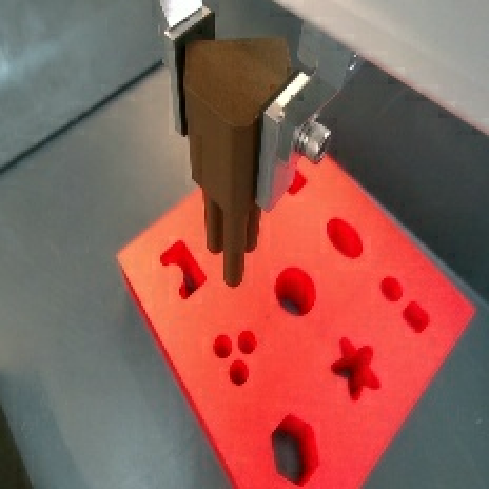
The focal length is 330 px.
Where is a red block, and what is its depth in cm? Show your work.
Position in the image: (336, 325)
Edges: (192, 406), (405, 236)
Apparent size = sqrt((405 - 192)^2 + (406 - 236)^2) = 273 px
Real size ≈ 23.0 cm
Distance from the camera = focal length * real size / apparent size = 330 * 23.0 / 273 = 27.8 cm
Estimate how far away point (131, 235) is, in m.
0.370
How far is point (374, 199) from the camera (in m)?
0.390
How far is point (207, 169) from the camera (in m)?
0.132
